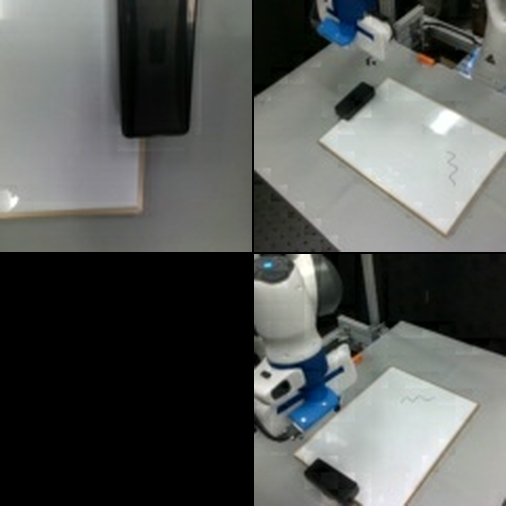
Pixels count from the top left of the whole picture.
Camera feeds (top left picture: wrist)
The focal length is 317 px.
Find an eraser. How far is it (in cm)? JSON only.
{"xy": [154, 68], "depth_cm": 20.8}
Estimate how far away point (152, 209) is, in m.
0.290
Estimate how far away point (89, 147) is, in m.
0.261
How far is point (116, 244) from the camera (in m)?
0.298
